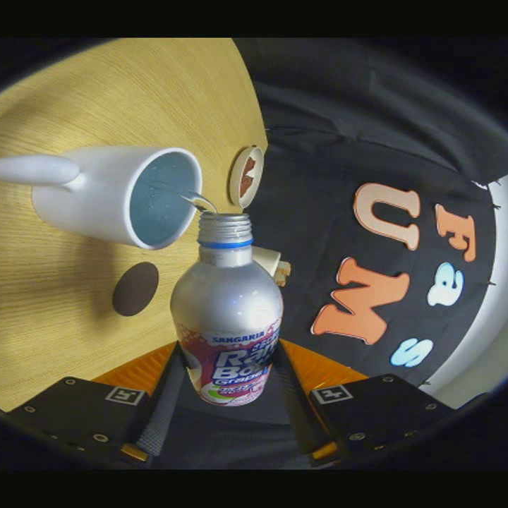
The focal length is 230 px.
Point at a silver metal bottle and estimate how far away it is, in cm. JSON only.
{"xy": [225, 296], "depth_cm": 10.5}
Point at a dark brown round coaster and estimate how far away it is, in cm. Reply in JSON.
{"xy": [135, 288], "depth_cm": 32.2}
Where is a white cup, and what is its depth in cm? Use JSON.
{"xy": [104, 194], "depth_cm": 11.1}
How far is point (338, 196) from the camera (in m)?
0.729
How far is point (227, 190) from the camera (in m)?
0.539
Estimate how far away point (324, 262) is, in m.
0.745
